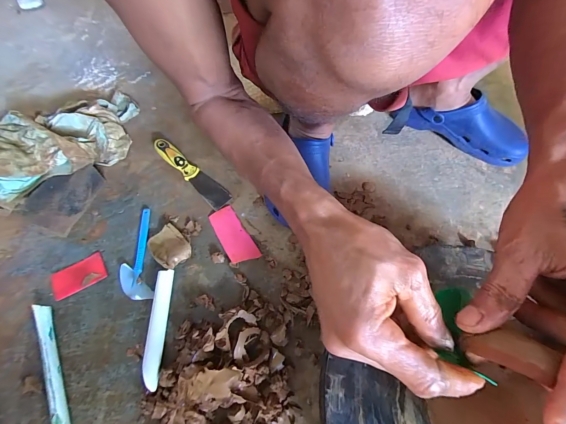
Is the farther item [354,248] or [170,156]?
[170,156]

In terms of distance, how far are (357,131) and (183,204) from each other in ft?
1.24

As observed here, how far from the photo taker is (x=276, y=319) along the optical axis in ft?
1.35

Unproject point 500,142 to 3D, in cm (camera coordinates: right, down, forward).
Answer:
(39.7, -12.8, 50.1)

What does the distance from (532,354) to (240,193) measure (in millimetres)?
427

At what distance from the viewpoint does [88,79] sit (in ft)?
2.08

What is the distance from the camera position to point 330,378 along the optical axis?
11.80 inches

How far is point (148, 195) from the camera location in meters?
0.51

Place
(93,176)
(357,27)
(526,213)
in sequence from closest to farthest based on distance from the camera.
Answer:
(357,27) < (526,213) < (93,176)

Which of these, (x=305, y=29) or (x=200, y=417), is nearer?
(x=305, y=29)

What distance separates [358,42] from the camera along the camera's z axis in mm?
122

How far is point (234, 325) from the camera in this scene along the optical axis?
0.39 meters

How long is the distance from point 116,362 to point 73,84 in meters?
0.60

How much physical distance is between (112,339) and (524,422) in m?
0.45

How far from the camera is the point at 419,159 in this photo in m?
0.55

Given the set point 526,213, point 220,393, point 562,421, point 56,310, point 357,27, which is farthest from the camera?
point 56,310

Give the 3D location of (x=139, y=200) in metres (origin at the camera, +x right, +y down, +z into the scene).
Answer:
(-0.256, -0.022, 0.504)

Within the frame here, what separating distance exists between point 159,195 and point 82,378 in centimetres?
28.3

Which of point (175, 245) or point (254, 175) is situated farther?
point (175, 245)

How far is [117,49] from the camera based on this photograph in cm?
69.9

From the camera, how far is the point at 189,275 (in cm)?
44.3

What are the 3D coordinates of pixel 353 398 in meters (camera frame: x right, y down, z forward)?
(0.072, 0.188, 0.292)

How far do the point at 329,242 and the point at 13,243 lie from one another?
0.55 metres
